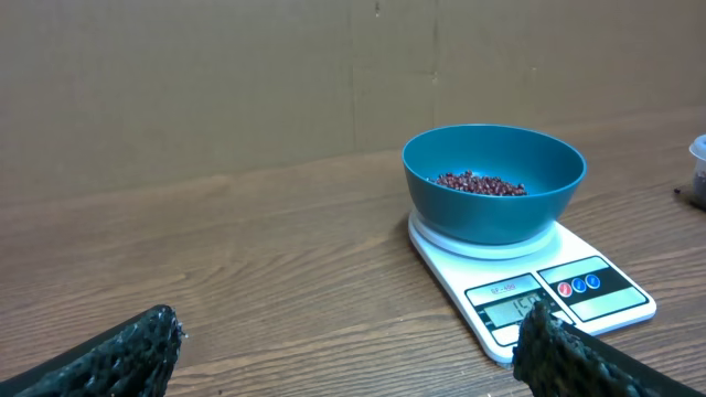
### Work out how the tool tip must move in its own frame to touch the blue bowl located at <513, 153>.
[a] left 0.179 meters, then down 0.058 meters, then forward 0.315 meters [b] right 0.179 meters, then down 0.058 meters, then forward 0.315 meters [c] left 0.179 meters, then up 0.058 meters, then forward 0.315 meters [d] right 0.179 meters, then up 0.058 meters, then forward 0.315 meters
b

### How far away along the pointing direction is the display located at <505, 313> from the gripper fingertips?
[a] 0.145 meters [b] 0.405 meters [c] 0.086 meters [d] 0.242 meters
a

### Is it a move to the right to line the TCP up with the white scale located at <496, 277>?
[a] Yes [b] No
a

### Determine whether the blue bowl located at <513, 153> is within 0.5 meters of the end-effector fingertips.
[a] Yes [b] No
a

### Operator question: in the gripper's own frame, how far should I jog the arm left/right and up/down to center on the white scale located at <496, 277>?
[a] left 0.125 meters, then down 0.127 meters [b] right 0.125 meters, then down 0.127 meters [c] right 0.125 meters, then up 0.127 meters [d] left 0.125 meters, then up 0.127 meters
b

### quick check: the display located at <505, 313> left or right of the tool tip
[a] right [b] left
a

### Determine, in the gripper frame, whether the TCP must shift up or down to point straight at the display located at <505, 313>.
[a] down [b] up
a

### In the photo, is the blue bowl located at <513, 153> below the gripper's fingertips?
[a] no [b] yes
a

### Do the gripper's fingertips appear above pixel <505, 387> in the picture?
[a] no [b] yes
b

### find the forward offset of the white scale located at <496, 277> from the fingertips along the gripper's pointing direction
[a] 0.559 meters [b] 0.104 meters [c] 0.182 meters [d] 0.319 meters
c

